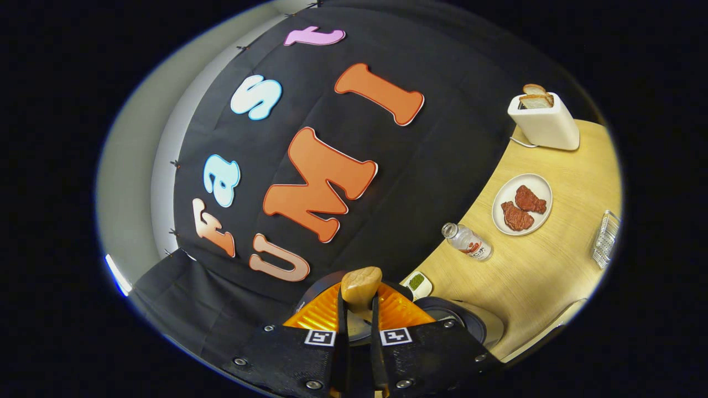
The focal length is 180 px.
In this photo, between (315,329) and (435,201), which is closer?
(315,329)

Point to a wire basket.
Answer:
(604, 239)

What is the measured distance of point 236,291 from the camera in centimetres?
75.8

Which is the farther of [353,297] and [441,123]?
[441,123]

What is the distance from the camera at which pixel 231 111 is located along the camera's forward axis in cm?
48.7

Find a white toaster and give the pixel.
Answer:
(543, 121)

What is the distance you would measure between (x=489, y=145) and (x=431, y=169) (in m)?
0.30

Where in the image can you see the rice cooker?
(470,323)

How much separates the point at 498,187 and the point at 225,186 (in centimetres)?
106.7

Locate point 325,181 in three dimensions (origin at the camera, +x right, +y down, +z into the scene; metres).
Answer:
(-0.100, -0.085, 0.573)

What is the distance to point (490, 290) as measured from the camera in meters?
0.30

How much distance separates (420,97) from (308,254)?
0.81 metres

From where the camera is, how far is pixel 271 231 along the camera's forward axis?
0.66 meters

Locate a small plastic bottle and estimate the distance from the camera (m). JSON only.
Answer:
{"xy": [468, 241], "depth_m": 0.345}

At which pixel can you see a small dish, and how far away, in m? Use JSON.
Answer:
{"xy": [417, 283], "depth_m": 0.595}

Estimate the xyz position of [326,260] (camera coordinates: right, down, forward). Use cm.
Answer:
(-12.2, 27.1, 70.1)

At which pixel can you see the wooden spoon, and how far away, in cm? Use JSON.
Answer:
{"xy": [360, 287], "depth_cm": 10.5}

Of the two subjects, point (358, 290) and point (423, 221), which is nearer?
point (358, 290)

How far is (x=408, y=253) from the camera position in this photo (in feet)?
2.22

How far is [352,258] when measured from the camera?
0.69m

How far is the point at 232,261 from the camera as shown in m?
0.76

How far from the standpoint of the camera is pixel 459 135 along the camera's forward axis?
0.51 meters

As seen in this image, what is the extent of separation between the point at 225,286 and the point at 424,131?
4.454ft
